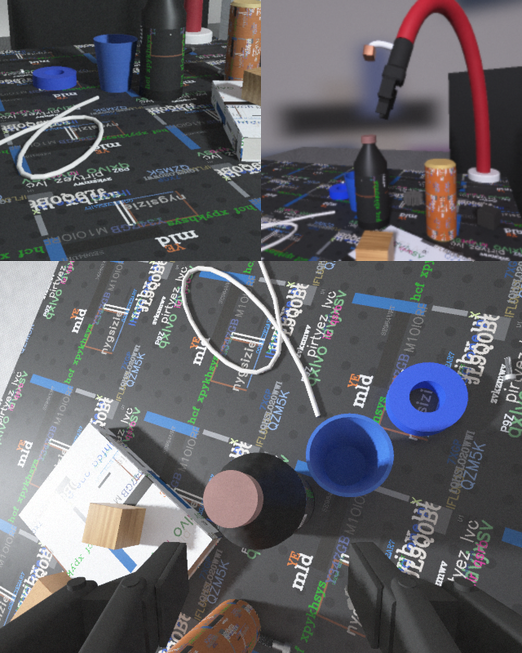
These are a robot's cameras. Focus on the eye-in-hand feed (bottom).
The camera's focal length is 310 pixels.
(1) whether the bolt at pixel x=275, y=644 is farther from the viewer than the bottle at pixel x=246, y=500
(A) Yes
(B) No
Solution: A
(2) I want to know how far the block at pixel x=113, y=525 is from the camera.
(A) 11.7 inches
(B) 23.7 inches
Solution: A
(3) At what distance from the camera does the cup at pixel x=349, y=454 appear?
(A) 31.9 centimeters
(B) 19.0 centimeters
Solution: A
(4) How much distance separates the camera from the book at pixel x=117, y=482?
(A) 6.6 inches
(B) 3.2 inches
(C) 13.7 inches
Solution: C
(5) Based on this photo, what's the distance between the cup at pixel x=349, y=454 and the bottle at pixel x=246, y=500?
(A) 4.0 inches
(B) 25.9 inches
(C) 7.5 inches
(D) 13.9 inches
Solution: C
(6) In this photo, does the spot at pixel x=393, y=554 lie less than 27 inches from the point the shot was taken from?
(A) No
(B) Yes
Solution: B
